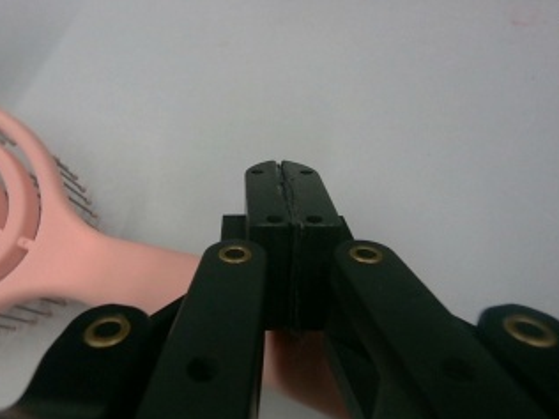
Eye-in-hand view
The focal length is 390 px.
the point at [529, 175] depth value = 0.131 meters.
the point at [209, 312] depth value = 0.061 meters.
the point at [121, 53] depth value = 0.184 meters.
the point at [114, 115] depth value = 0.164 meters.
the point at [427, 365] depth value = 0.052 meters.
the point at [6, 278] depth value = 0.102 meters.
